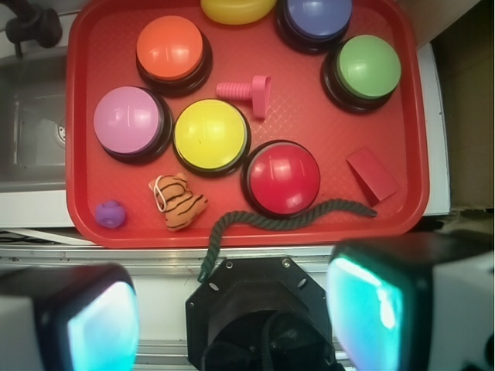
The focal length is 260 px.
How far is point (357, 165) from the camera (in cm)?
28.5
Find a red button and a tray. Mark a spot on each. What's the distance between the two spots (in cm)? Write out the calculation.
Red button: pixel (284, 176), depth ~ 25.7 cm
Tray: pixel (81, 116), depth ~ 29.4 cm
Gap in the image plane ~ 24.3 cm
Depth gap = 29.4 - 25.7 = 3.7 cm
Straight-line distance = sqrt(gap in the image plane**2 + depth gap**2) = sqrt(24.3**2 + 3.7**2) = 24.6 cm
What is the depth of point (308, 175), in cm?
26.0
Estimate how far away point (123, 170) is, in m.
0.296
